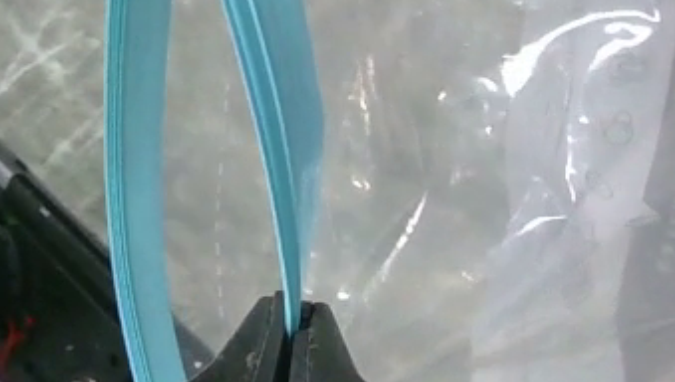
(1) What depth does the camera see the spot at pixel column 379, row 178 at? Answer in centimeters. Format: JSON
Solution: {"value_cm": 33.0}
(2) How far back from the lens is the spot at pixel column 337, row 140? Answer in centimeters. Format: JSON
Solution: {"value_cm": 33.8}
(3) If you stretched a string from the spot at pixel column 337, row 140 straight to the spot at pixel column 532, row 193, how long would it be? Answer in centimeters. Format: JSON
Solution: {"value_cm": 8.0}
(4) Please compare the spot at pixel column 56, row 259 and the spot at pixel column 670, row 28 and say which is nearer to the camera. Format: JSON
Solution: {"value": "spot at pixel column 670, row 28"}
